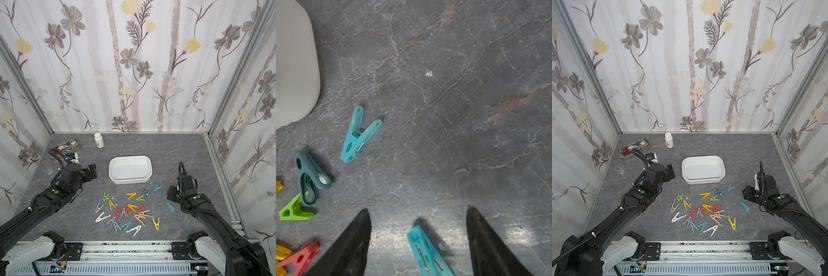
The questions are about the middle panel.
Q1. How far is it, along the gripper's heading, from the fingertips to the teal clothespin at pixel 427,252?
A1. 0.018 m from the fingertips.

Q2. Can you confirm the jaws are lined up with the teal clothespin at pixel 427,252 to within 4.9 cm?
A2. no

